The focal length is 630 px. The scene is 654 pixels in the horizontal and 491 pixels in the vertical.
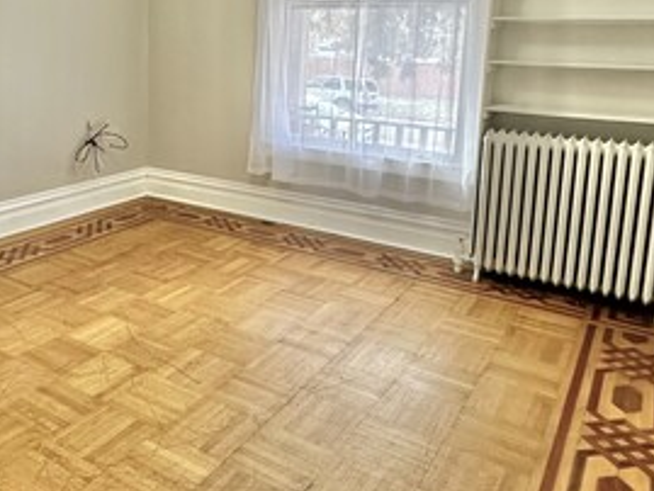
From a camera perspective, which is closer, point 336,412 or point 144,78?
point 336,412

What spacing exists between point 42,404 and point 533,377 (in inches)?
71.9

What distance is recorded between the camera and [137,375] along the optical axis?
239 cm

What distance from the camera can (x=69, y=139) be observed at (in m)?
3.92

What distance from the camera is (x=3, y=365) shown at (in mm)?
2323

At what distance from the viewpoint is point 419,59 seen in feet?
11.5

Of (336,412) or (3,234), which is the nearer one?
(336,412)

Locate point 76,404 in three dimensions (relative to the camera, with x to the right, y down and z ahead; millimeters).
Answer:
(-892, 549, 2176)

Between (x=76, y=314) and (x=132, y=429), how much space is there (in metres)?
0.88

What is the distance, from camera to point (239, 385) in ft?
7.94

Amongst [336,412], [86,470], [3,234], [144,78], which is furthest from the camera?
[144,78]

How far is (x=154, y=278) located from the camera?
3.25m

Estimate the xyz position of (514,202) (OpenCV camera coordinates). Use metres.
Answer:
(0.89, -0.25, 3.42)

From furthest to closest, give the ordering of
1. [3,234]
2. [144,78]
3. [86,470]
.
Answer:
[144,78] > [3,234] > [86,470]

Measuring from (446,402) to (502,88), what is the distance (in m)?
1.78

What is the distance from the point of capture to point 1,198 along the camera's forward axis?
353 centimetres

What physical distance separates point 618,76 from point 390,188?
1.27 metres

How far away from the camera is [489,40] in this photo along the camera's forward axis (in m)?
3.34

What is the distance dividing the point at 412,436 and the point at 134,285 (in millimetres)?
1560

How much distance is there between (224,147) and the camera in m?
4.35

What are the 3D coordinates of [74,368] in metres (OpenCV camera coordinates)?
(-0.99, 0.47, 2.38)

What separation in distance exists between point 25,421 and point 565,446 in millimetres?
1750

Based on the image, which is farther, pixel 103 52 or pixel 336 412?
pixel 103 52
